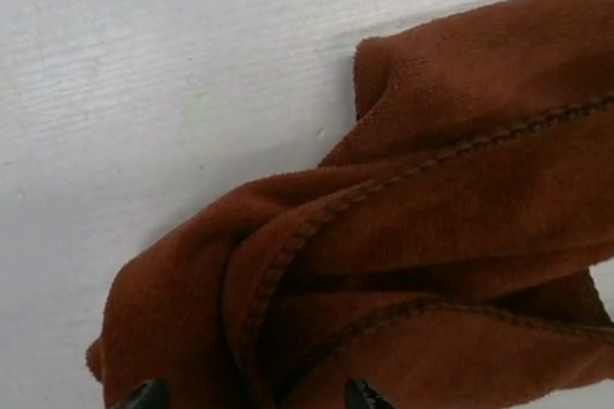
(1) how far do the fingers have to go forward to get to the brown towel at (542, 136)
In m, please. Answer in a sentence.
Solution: The along-axis distance from the fingertips to the brown towel at (542, 136) works out to 0.047 m.
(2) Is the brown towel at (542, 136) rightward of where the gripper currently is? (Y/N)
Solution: Y
